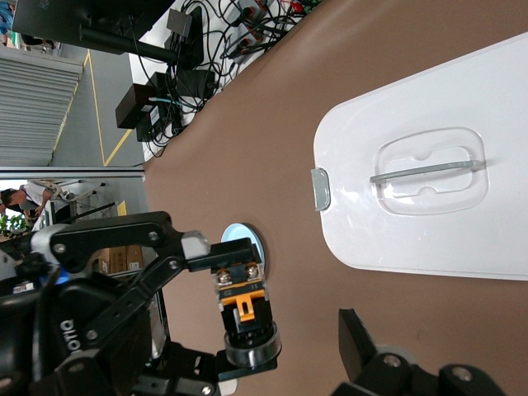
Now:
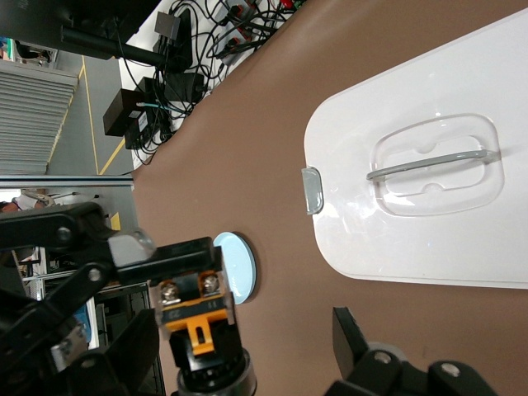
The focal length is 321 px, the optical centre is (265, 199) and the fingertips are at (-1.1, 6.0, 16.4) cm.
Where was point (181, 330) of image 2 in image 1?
[231, 304]
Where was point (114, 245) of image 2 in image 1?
[185, 244]
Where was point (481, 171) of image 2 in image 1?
[469, 177]
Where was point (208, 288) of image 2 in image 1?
[251, 275]
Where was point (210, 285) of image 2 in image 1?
[252, 273]
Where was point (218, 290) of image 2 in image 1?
[258, 276]
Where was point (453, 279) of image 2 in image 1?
[444, 270]
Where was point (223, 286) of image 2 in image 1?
[261, 273]
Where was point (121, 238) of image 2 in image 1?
[190, 239]
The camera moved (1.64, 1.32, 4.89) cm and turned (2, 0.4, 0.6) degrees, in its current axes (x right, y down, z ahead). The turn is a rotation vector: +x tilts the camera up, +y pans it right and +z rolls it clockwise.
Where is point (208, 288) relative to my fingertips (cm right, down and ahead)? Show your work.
Match in image 1: (251, 275)
Lens distortion: small
Without the rotation = (251, 275) rotated by (-2, -0.4, -0.6) degrees = (249, 287)
Parallax in x = 249 − 208 = 41 px
Pixels from centre = 249 − 265 = -16 px
Depth = (focal length × move right − pixels from centre × move ahead) ÷ parallax = (321 × 1.64 − (-16) × 4.89) ÷ 41 = (526.44 − (-78.24)) ÷ 41 = 604.68 ÷ 41 = 14.7 cm
Right of the camera = (x − centre x) × depth ÷ focal length = (208 − 265) × 14.7 ÷ 321 = -2.6 cm
Down from the camera = (y − centre y) × depth ÷ focal length = (288 − 199) × 14.7 ÷ 321 = 4.1 cm
From the fingertips = (right, down, depth) − fingertips = (-2.6, 4.1, 14.7) − (-1.1, 6.0, 16.4) = (-1.5, -1.9, -1.7) cm
Between the fingers? no
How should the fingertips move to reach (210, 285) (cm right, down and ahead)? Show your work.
Match in image 1: (252, 273)
Lens distortion: small
Without the rotation = (252, 273) rotated by (-2, -0.4, -0.6) degrees = (250, 285)
Parallax in x = 250 − 210 = 40 px
Pixels from centre = 250 − 265 = -15 px
Depth = (focal length × move right − pixels from centre × move ahead) ÷ parallax = (321 × 1.64 − (-15) × 4.89) ÷ 40 = (526.44 − (-73.35)) ÷ 40 = 599.79 ÷ 40 = 15.0 cm
Right of the camera = (x − centre x) × depth ÷ focal length = (210 − 265) × 15.0 ÷ 321 = -2.6 cm
Down from the camera = (y − centre y) × depth ÷ focal length = (285 − 199) × 15.0 ÷ 321 = 4.0 cm
From the fingertips = (right, down, depth) − fingertips = (-2.6, 4.0, 15.0) − (-1.1, 6.0, 16.4) = (-1.5, -2.0, -1.4) cm
Between the fingers? no
